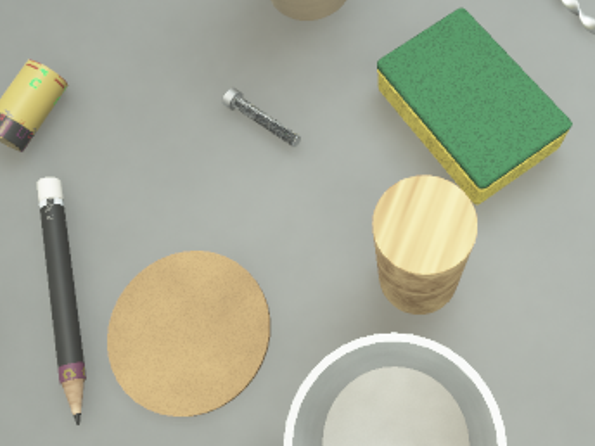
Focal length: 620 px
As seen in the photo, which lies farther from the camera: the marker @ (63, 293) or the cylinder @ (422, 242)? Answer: the marker
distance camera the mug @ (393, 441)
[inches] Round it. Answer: about 12 inches
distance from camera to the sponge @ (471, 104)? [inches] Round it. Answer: about 13 inches
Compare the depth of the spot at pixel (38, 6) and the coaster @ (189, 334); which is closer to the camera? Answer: the coaster @ (189, 334)
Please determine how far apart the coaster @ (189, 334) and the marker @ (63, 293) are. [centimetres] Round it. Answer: about 7 centimetres
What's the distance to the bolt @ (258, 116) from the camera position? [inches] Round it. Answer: about 15 inches
